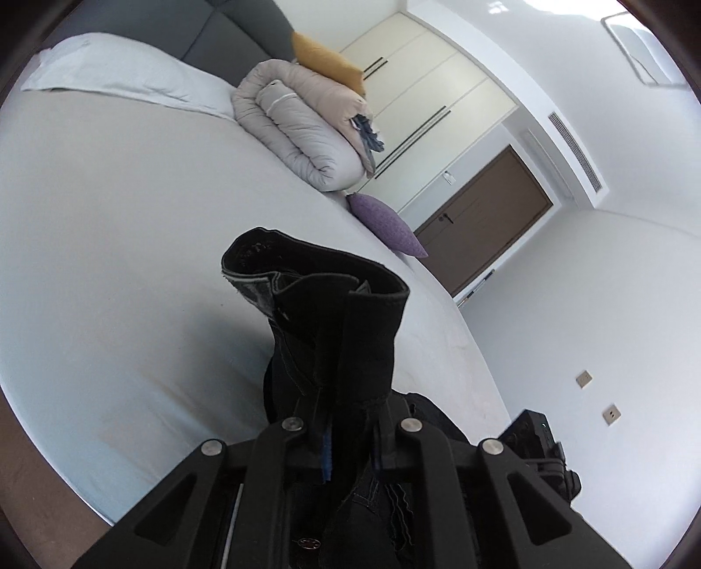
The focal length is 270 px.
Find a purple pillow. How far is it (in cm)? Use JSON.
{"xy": [376, 214], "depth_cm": 127.7}
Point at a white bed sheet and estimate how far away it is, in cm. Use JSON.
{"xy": [132, 356], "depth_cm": 14.3}
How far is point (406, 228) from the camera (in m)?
1.33
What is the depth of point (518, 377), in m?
1.91
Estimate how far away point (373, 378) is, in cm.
8.6
